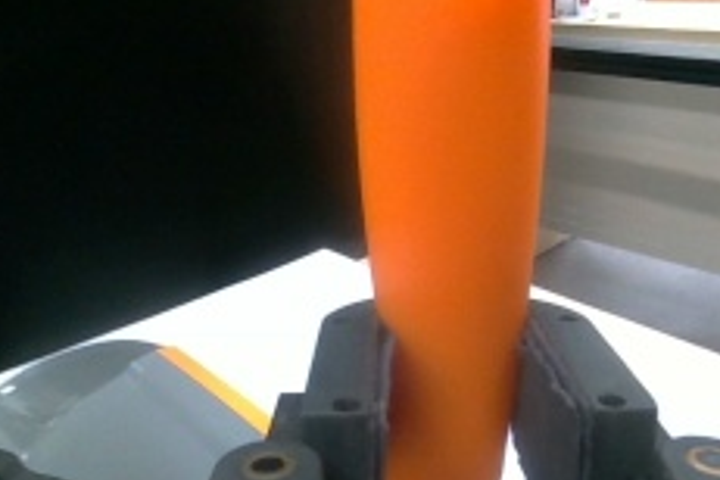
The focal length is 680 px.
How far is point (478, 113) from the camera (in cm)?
7.8
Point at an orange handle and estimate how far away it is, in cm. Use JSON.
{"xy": [450, 26], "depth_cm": 7.4}
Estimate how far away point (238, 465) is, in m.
0.069
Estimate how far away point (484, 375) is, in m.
0.094
